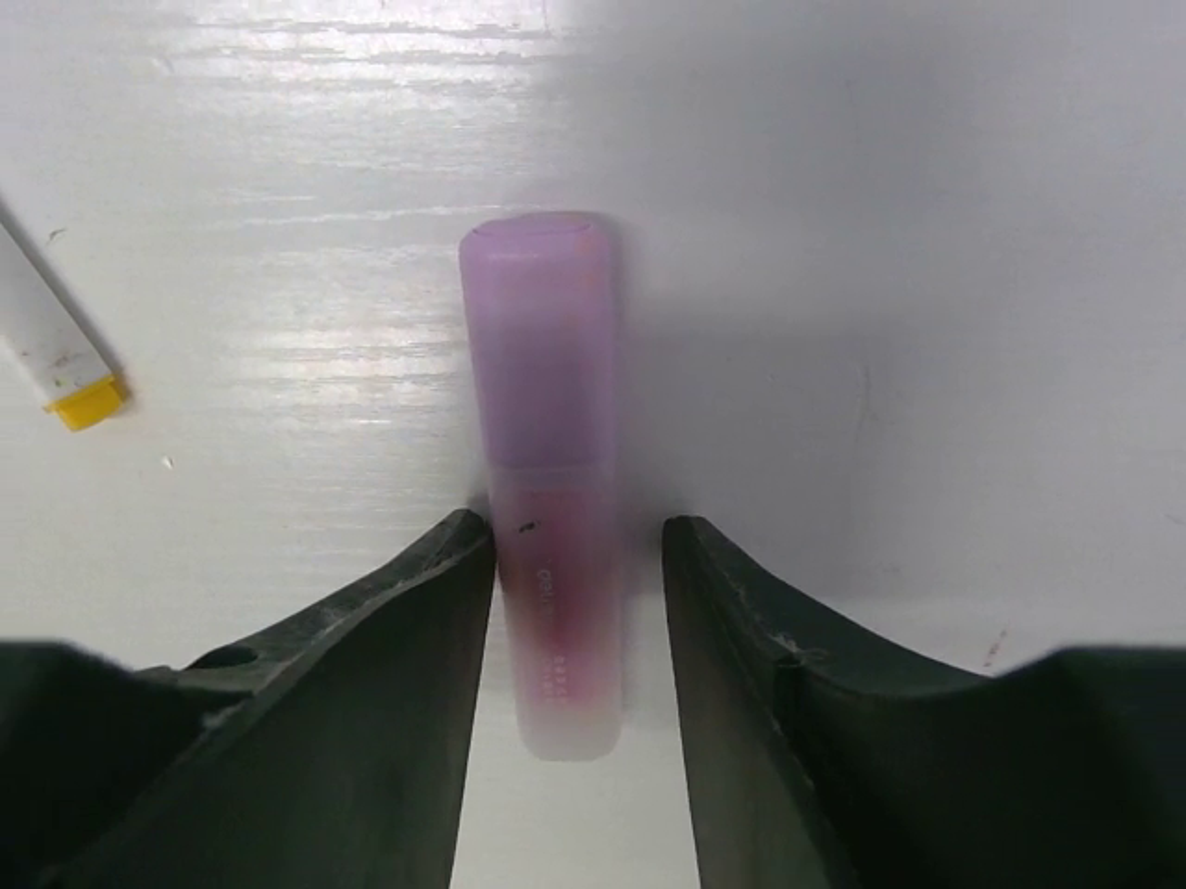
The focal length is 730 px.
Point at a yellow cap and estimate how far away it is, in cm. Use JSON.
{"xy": [97, 399], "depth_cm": 13.6}
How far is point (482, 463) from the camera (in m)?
0.146
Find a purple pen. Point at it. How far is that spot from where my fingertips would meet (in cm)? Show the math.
Where the fingertips would meet: pixel (576, 530), depth ≈ 14.9 cm
Purple pen: pixel (538, 273), depth ≈ 11.2 cm
Forward = object depth − fingertip depth = 11.2 − 14.9 = -3.7 cm
Right of the fingertips ≈ -0.5 cm
Down from the fingertips ≈ -4.4 cm
Total distance = √(forward² + right² + down²) = √((-3.7)² + (-0.5)² + (-4.4)²) = 5.8 cm
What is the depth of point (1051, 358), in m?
0.133
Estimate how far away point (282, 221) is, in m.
0.127
